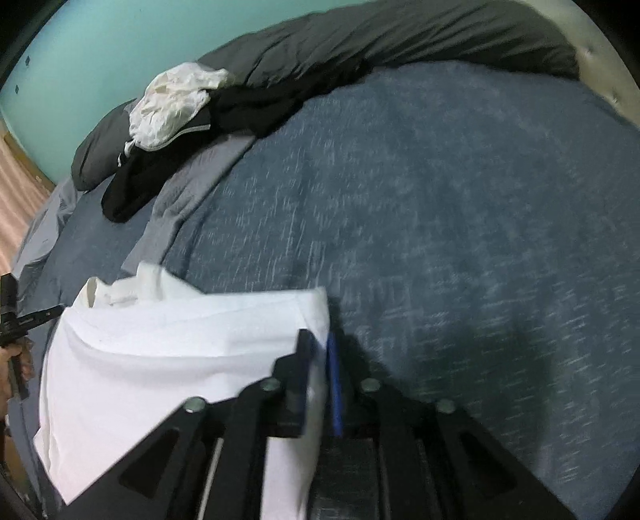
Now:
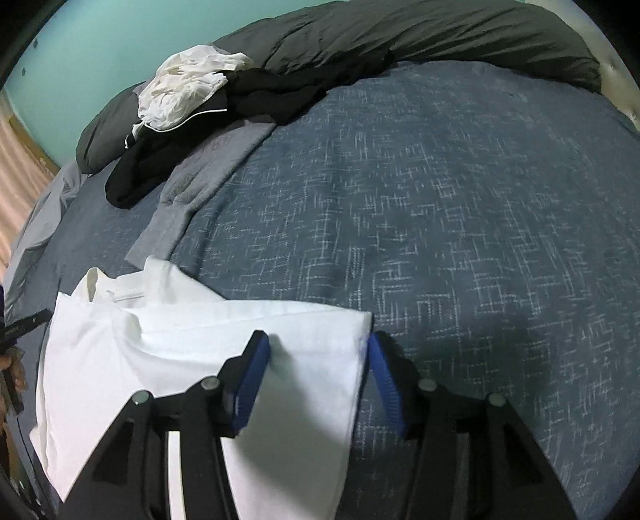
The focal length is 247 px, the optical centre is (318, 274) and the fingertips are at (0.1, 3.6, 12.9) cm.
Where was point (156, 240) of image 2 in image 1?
[149, 249]
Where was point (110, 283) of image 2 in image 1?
[107, 289]
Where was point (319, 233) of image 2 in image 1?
[286, 232]
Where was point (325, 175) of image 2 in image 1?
[294, 180]
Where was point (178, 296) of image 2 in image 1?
[166, 294]
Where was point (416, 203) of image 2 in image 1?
[375, 199]
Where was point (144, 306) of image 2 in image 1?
[137, 306]
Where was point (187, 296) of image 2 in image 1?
[174, 294]
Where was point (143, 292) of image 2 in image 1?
[136, 294]
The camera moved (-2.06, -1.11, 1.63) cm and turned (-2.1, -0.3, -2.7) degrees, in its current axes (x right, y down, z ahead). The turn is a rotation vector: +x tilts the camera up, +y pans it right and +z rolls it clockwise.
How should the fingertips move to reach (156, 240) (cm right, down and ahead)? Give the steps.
Same point in image 1: (149, 249)
Lens distortion: too large to triangulate
Estimated depth: about 20.1 cm
Right of the camera: about -15.7 cm
Down from the camera: about -3.3 cm
Offset = (right, down, depth) - fingertips = (-15.7, -3.3, 20.1) - (0.1, 3.6, 12.9) = (-15.8, -6.9, 7.2) cm
Would the fingertips close on that exact spot? no
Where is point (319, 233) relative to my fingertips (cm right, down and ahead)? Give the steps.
Same point in image 1: (286, 232)
Lens distortion: small
Without the rotation = (286, 232) rotated by (2.1, 0.3, 2.7) degrees = (289, 221)
Disparity in x = 289 - 319 = -30 px
Pixels from centre = 289 - 318 = -29 px
Depth = (focal length * move right - pixels from centre * move ahead) / disparity = (247 * (-2.06) - (-29) * 1.63) / (-30) = (-508.82 - (-47.27)) / (-30) = -461.55 / (-30) = 15.4 cm
Right of the camera = (x - centre x) * depth / focal length = (319 - 318) * 15.4 / 247 = 0.1 cm
Down from the camera = (y - centre y) * depth / focal length = (233 - 274) * 15.4 / 247 = -2.6 cm
Offset = (right, down, depth) - fingertips = (0.1, -2.6, 15.4) - (0.1, 3.6, 12.9) = (0.0, -6.2, 2.5) cm
Would the fingertips close on that exact spot? no
